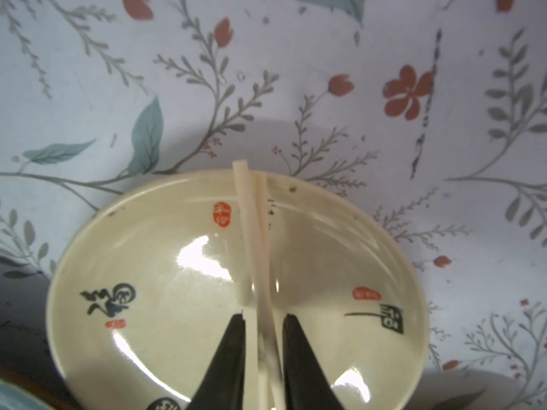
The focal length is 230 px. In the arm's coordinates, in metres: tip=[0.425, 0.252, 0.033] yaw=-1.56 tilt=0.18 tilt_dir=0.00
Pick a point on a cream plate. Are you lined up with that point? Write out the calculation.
Cream plate: at (149, 245)
Where the gripper would land: (265, 330)
Gap right in the picture ≈ -0.047 m
Gap up in the picture ≈ 0.033 m
Picture right, in the arm's axes = (cos(yaw), sin(yaw)) = (cos(-1.56), sin(-1.56)) = (0.011, -1.000)
Picture up, in the arm's axes = (-sin(yaw), cos(yaw)) = (1.000, 0.011)
Move = gap right · picture right + gap up · picture up = -0.047 · (0.011, -1.000) + 0.033 · (1.000, 0.011) = (0.032, 0.047) m
Target = tip + move = (0.425, 0.252) + (0.032, 0.047) = (0.457, 0.299) m
Distance to move = √(0.032² + 0.047²) = 0.057 m
Lined up (within 0.02 m)? 0.057 ≥ 0.02, so no
